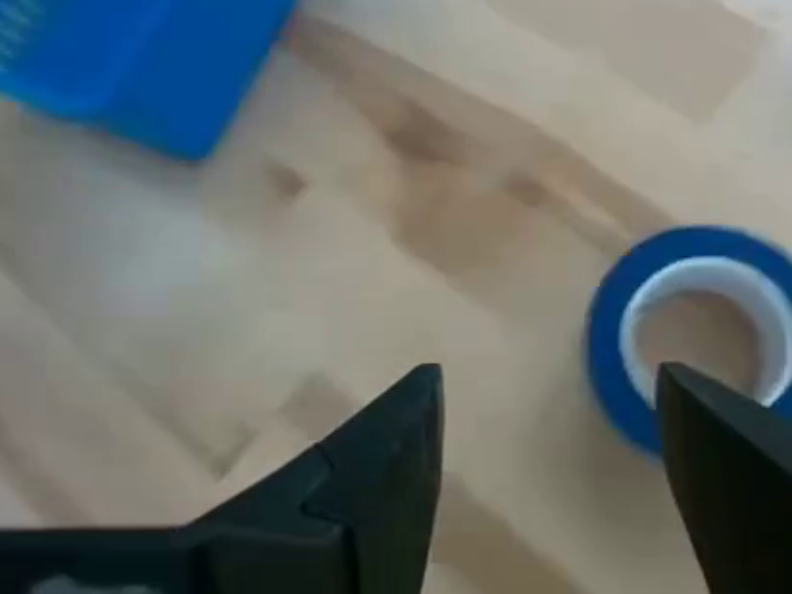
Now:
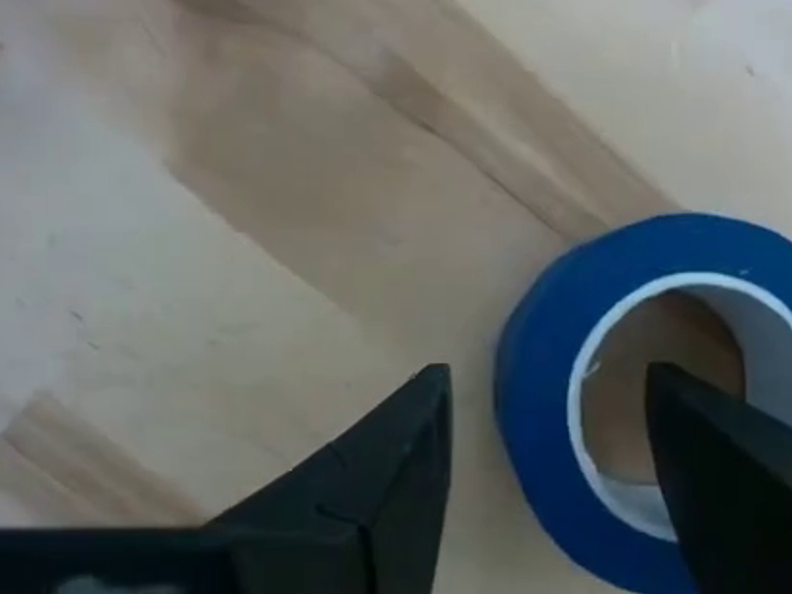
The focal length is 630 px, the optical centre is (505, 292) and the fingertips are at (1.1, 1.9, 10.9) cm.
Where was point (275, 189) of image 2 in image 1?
[451, 248]
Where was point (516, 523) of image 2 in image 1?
[601, 445]
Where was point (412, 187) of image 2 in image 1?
[529, 240]
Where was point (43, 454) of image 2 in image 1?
[315, 407]
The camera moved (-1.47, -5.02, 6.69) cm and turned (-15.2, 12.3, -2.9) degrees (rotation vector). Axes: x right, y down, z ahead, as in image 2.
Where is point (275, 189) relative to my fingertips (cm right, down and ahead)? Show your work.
In image 1: (451, 248)
Lens distortion: small
With the camera's turn undone = (451, 248) rotated by (15.2, -12.3, 2.9) degrees = (309, 59)
Disparity in y = 59 − 189 = -130 px
Pixels from centre = 59 − 292 = -233 px
Depth = (focal length × move down − pixels from centre × move ahead) ÷ disparity = (630 × (-5.02) − (-233) × 6.69) ÷ (-130) = (-3162.6 − (-1558.77)) ÷ (-130) = -1603.83 ÷ (-130) = 12.3 cm
Right of the camera = (x − centre x) × depth ÷ focal length = (275 − 505) × 12.3 ÷ 630 = -4.5 cm
Down from the camera = (y − centre y) × depth ÷ focal length = (189 − 292) × 12.3 ÷ 630 = -2.0 cm
Offset = (right, down, depth) − fingertips = (-4.5, -2.0, 12.3) − (1.1, 1.9, 10.9) = (-5.6, -3.9, 1.4) cm
Between the fingers? no
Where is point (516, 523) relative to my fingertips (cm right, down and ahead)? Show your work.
In image 1: (601, 445)
Lens distortion: small
With the camera's turn undone = (601, 445) rotated by (15.2, -12.3, 2.9) degrees = (460, 275)
Disparity in y = 275 − 523 = -248 px
Pixels from centre = 275 − 292 = -17 px
Depth = (focal length × move down − pixels from centre × move ahead) ÷ disparity = (630 × (-5.02) − (-17) × 6.69) ÷ (-248) = (-3162.6 − (-113.73)) ÷ (-248) = -3048.87 ÷ (-248) = 12.3 cm
Right of the camera = (x − centre x) × depth ÷ focal length = (516 − 505) × 12.3 ÷ 630 = 0.2 cm
Down from the camera = (y − centre y) × depth ÷ focal length = (523 − 292) × 12.3 ÷ 630 = 4.5 cm
Offset = (right, down, depth) − fingertips = (0.2, 4.5, 12.3) − (1.1, 1.9, 10.9) = (-0.9, 2.6, 1.4) cm
Between the fingers? no
